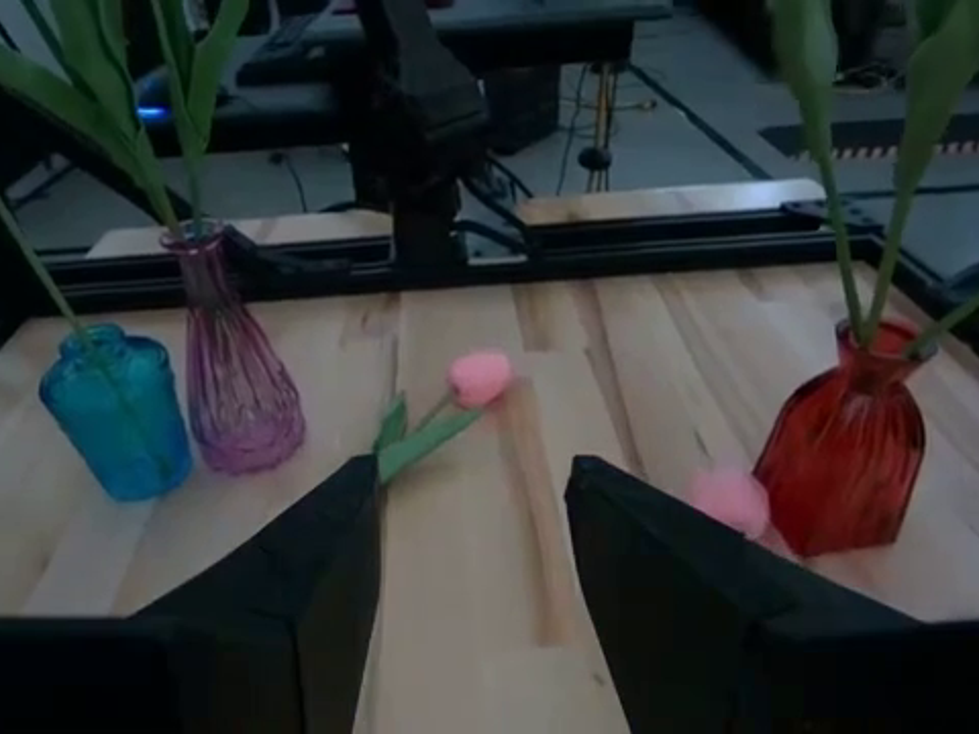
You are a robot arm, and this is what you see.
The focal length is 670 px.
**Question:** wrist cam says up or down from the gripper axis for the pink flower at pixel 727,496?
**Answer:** Down

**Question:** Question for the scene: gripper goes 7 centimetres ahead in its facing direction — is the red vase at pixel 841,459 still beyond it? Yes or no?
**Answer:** Yes

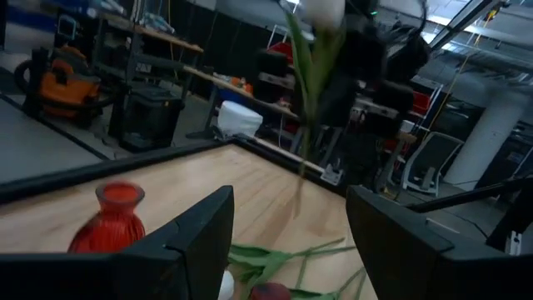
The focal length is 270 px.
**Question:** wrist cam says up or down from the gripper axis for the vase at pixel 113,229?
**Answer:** Down

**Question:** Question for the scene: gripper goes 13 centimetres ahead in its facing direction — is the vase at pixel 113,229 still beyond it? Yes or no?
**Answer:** No

